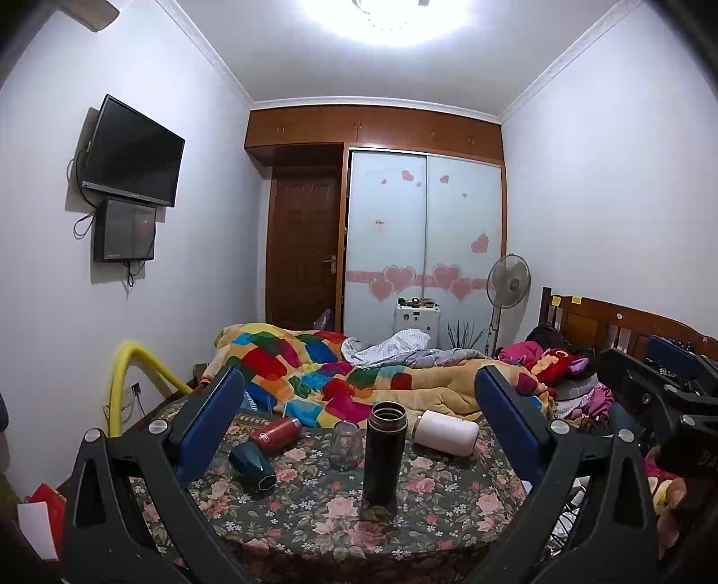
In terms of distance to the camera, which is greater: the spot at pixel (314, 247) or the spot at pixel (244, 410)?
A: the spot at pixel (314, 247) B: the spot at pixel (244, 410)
A
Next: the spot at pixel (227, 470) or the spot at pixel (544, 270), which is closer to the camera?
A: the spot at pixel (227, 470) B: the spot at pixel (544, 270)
A
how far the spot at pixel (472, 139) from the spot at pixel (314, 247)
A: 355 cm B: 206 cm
B
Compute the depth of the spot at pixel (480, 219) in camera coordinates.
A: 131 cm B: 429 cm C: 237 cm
C
